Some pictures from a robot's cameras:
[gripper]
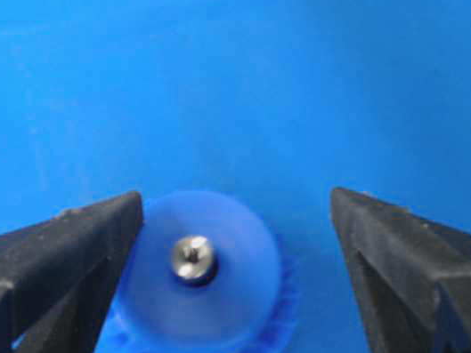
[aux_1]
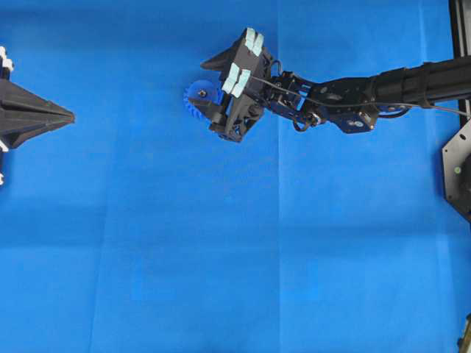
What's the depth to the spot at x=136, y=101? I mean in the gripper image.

The depth is 26.1 cm.

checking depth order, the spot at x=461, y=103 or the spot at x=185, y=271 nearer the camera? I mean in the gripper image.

The spot at x=185, y=271 is the nearer one.

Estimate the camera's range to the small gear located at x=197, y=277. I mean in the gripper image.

About 15.4 cm from the camera.

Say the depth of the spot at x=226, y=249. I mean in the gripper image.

Maybe 16.1 cm.

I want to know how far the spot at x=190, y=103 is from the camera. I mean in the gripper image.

Looks like 26.1 cm.

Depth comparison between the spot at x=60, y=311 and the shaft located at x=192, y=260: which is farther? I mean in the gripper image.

Looks like the shaft located at x=192, y=260.

